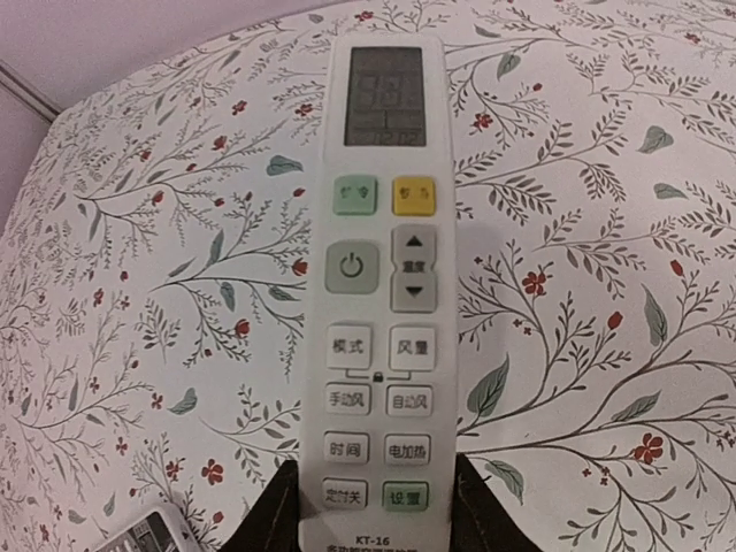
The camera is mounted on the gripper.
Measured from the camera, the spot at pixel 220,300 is 0.25m away.
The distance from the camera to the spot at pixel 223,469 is 0.21m.
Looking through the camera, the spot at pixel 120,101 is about 0.42m away.
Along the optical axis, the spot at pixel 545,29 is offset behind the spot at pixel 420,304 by 0.16m.
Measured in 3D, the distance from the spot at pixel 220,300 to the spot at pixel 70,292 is 0.21m.
